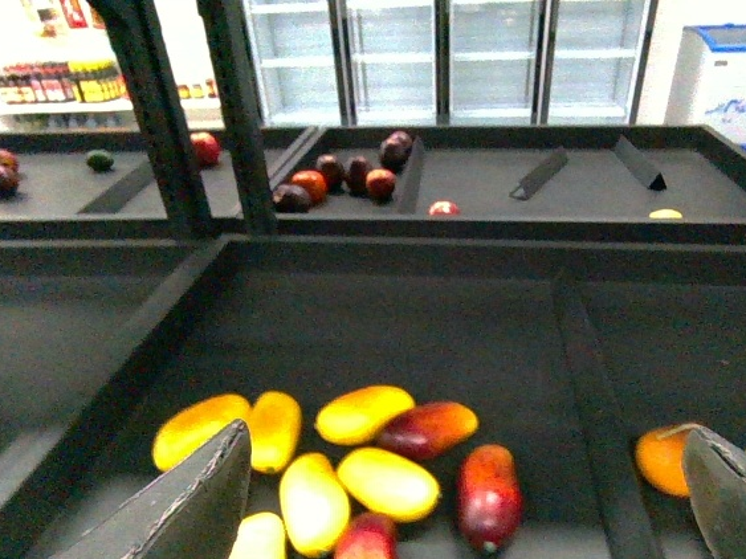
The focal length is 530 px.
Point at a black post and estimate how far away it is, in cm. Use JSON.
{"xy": [224, 20], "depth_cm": 80.0}
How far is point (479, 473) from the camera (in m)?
0.529
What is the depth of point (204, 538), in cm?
8.1
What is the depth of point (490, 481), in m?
0.517
